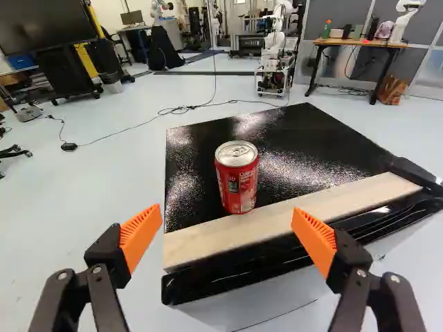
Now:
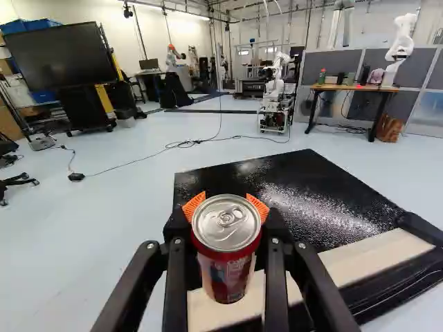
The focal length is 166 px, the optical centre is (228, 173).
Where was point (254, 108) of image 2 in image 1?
[251, 68]
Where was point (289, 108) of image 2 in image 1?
[290, 67]
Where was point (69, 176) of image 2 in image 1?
[61, 146]
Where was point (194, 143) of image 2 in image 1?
[188, 109]
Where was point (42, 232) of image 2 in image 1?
[44, 200]
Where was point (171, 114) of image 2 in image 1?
[161, 77]
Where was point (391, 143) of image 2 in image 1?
[392, 106]
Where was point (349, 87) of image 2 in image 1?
[355, 42]
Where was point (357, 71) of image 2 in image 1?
[365, 24]
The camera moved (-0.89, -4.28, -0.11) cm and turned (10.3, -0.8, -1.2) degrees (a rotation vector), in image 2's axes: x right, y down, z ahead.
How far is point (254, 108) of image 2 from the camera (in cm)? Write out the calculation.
Same point in image 1: (251, 68)
Lens distortion: small
With the camera's turn undone = (251, 68) rotated by (-10.3, 0.8, 1.2) degrees = (253, 106)
Shift in y = 106 - 108 = -2 px, too small to triangulate
Depth ≈ 456.9 cm
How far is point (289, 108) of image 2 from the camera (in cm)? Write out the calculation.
Same point in image 1: (290, 67)
Lens distortion: small
With the camera's turn undone = (290, 67) rotated by (-10.3, 0.8, 1.2) degrees = (289, 106)
Shift in y = 106 - 108 = -2 px, too small to triangulate
Depth ≈ 283.3 cm
